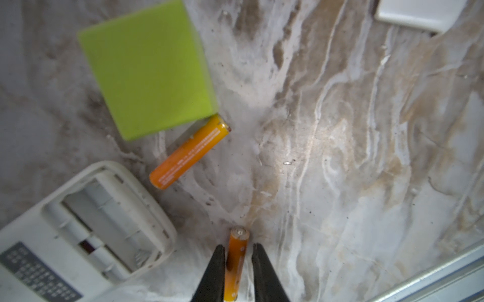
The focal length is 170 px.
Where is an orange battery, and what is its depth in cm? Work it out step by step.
Pixel: (215, 130)
Opposite edges: (153, 184), (224, 121)
Size in pixels = sqrt((224 - 153)^2 + (184 - 121)^2) = 95 px
Real size ≈ 4.2 cm
Distance from the camera = focal length * real size / size in pixels = 170 * 4.2 / 95 = 7.5 cm
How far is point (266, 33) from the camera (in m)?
0.073
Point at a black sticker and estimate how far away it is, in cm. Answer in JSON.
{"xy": [41, 283], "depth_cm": 8.1}
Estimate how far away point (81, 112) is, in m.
0.079
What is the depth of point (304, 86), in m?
0.079
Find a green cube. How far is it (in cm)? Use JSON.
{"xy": [143, 50], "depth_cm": 4.7}
